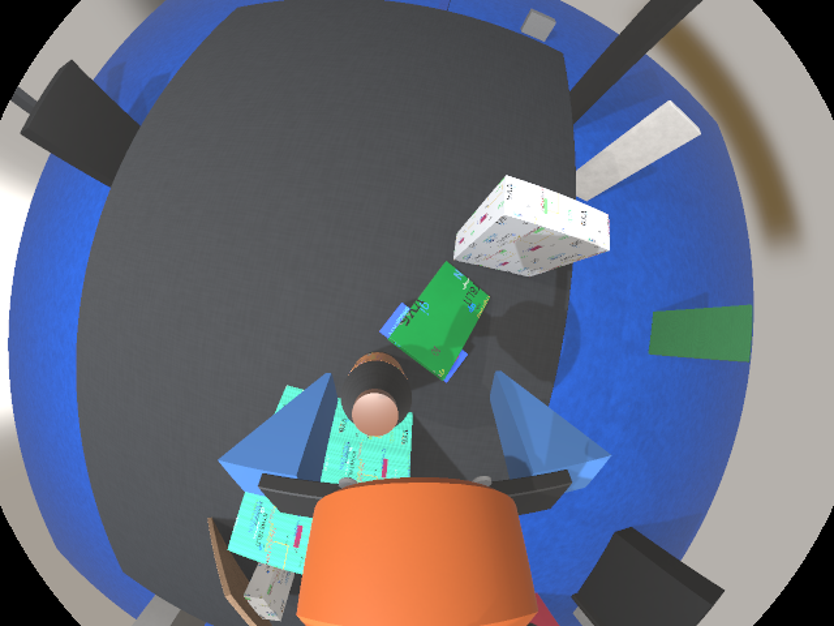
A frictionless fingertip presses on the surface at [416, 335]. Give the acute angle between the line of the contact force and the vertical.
24 degrees
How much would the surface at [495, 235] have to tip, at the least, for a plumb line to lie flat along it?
0 degrees
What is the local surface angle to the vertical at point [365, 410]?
90 degrees
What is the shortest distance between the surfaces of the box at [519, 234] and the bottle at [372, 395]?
0.133 m
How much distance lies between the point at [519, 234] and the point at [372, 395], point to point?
0.167 m
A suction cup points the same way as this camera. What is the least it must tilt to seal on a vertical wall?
82 degrees
